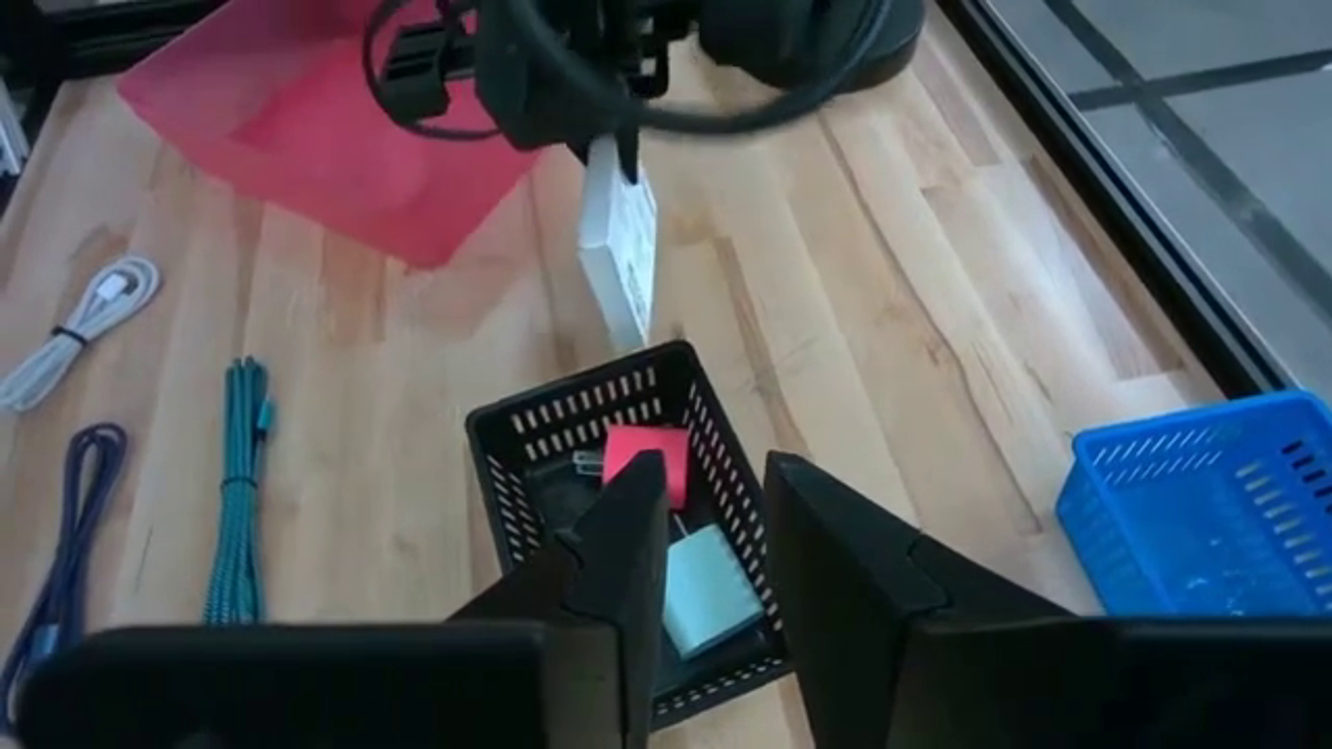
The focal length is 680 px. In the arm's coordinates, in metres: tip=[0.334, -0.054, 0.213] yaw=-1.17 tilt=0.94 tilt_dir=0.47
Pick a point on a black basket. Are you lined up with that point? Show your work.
Black basket: pixel (650, 388)
Spot straight below the gripper: (735, 676)
Error right in the picture ≈ -0.036 m
Error up in the picture ≈ 0.138 m
Picture right, in the arm's axes = (cos(yaw), sin(yaw)) = (cos(-1.17), sin(-1.17)) = (0.390, -0.921)
Picture up, in the arm's axes = (-sin(yaw), cos(yaw)) = (0.921, 0.390)
Move = error right × picture right + error up × picture up = -0.036 × (0.390, -0.921) + 0.138 × (0.921, 0.390) = (0.113, 0.087) m
Goal = tip + move = (0.334, -0.054) + (0.113, 0.087) = (0.447, 0.033) m
Distance to move = √(0.113² + 0.087²) = 0.143 m
Lined up (within 0.02 m)? 0.143 ≥ 0.02, so no
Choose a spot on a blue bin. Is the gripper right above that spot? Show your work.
Blue bin: pixel (1195, 498)
Spot straight below the gripper: (735, 676)
Error right in the picture ≈ 0.233 m
Error up in the picture ≈ 0.085 m
Picture right, in the arm's axes = (cos(yaw), sin(yaw)) = (cos(-1.17), sin(-1.17)) = (0.390, -0.921)
Picture up, in the arm's axes = (-sin(yaw), cos(yaw)) = (0.921, 0.390)
Move = error right × picture right + error up × picture up = 0.233 × (0.390, -0.921) + 0.085 × (0.921, 0.390) = (0.169, -0.181) m
Goal = tip + move = (0.334, -0.054) + (0.169, -0.181) = (0.503, -0.235) m
Distance to move = √(0.169² + (-0.181)²) = 0.248 m
Lined up (within 0.02 m)? 0.248 ≥ 0.02, so no
